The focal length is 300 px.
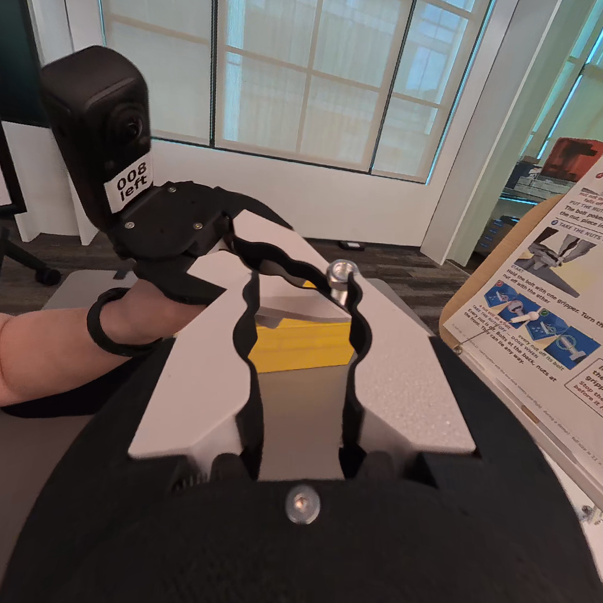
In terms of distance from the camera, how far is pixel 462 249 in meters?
3.391

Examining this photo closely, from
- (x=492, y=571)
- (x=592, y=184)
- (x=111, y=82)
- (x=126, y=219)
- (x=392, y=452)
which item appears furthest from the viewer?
(x=592, y=184)

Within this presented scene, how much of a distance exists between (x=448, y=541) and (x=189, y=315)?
212 millimetres

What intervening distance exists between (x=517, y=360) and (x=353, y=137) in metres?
2.984

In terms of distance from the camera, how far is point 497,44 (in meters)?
2.604

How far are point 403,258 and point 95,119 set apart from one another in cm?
341.9

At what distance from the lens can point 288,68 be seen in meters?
2.391

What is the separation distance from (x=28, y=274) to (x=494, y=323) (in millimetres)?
2355

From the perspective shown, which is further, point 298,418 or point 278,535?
point 298,418

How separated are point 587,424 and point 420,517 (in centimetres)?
33.1

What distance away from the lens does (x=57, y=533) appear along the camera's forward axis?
0.169 ft

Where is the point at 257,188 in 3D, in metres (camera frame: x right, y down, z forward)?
(-0.406, -1.058, 2.748)

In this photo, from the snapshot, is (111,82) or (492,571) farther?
(111,82)

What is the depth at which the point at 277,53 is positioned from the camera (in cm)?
232.1

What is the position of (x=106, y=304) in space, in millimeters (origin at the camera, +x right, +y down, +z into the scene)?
(-170, 2, 262)

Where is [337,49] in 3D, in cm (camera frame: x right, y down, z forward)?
(30.4, -209.1, 240.9)

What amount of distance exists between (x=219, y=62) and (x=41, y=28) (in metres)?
1.064

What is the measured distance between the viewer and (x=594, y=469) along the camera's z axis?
24.9cm

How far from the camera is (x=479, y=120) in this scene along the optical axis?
2821 mm

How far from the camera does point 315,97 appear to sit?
8.362 ft

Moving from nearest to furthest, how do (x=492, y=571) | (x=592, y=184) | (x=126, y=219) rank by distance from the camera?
(x=492, y=571), (x=126, y=219), (x=592, y=184)

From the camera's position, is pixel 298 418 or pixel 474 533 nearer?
pixel 474 533

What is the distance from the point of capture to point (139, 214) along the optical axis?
19.5 cm
